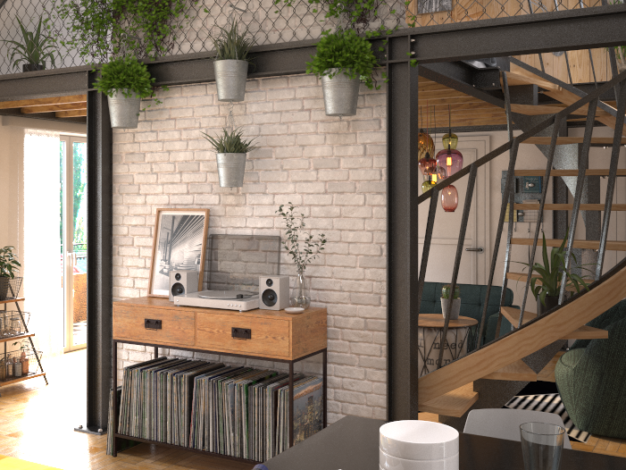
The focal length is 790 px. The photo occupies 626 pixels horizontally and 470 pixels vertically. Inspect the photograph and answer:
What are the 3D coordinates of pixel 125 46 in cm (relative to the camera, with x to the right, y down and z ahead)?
(-127, -128, 524)

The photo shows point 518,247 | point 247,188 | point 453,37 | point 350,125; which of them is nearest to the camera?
point 453,37

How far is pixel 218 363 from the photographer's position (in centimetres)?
497

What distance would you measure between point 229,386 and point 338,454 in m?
2.43

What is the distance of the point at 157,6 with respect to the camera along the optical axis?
5.05 metres

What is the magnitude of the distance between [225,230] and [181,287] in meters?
0.45

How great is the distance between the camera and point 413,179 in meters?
4.37

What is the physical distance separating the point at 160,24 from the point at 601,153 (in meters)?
5.26

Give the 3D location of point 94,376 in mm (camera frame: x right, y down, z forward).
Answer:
(-1532, 991, 5502)

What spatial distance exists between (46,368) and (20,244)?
1198 millimetres

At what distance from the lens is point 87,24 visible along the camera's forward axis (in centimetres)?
532

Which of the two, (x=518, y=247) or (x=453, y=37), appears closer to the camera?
(x=453, y=37)

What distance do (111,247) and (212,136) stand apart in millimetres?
1131

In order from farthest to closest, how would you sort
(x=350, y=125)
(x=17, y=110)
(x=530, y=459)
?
1. (x=17, y=110)
2. (x=350, y=125)
3. (x=530, y=459)

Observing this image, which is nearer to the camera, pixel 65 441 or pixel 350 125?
pixel 350 125

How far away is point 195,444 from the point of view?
4630 millimetres

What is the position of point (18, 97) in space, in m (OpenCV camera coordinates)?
(-2.19, -1.02, 5.71)

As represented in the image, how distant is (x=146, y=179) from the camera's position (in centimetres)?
527

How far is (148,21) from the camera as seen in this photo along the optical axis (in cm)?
522

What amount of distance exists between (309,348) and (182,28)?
223cm

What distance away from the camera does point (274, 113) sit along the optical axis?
480cm

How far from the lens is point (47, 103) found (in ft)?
20.8

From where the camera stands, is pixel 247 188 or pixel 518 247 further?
pixel 518 247
